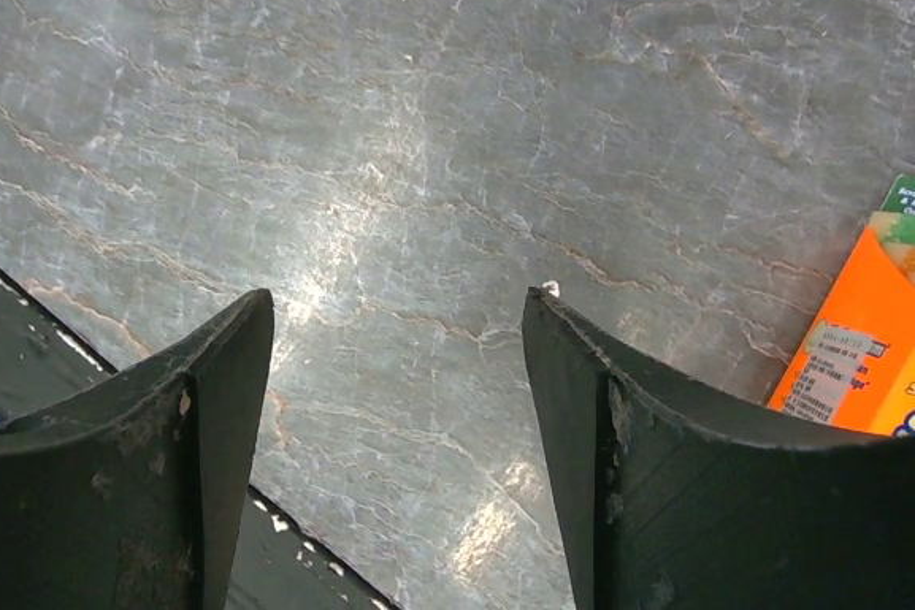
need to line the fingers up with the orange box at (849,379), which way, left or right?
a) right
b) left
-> a)
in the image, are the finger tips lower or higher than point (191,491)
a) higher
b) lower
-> a)
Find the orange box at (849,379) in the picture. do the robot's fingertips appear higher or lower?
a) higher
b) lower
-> a)
